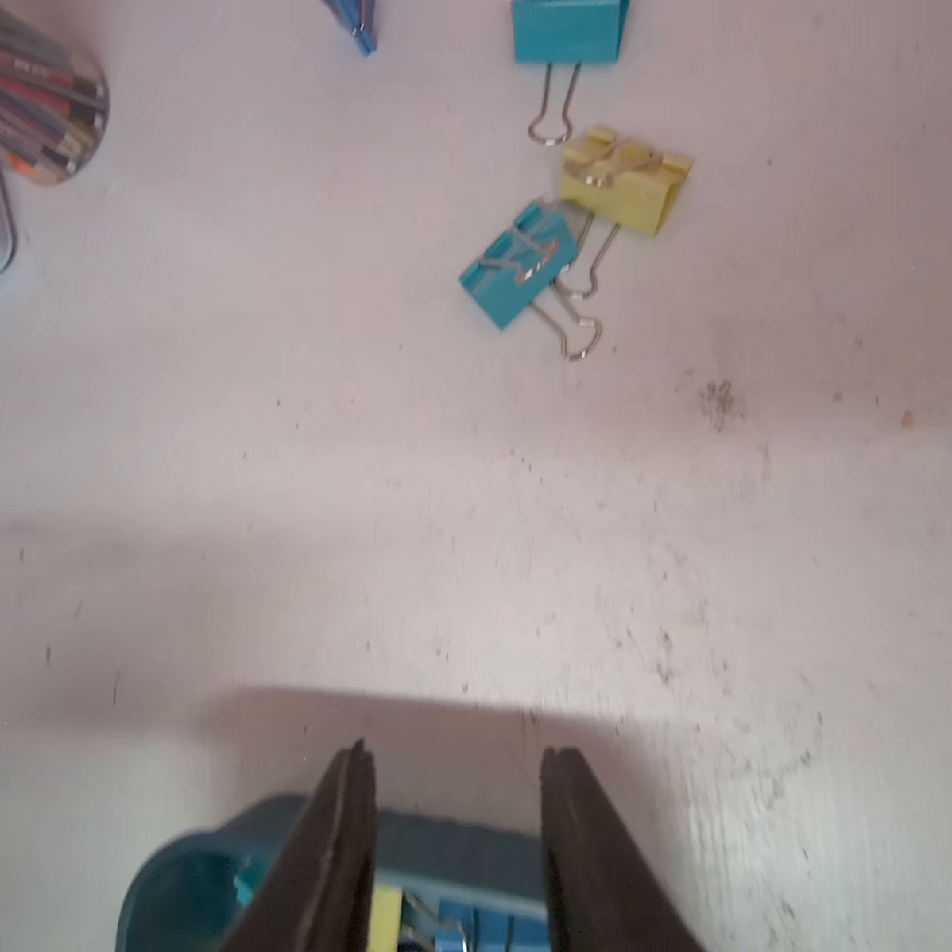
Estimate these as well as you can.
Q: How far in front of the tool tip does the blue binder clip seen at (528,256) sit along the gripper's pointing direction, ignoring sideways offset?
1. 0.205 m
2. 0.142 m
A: 1
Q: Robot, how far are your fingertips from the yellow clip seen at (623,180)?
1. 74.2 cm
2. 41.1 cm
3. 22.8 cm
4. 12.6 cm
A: 3
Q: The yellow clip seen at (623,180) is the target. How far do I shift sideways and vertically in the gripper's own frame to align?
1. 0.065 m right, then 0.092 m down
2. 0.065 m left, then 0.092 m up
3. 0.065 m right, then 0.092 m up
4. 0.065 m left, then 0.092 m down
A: 3
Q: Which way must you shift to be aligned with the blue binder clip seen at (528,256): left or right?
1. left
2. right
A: 2
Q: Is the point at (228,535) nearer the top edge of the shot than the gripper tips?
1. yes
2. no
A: 1
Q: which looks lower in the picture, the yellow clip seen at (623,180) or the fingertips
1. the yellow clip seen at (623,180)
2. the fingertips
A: 2
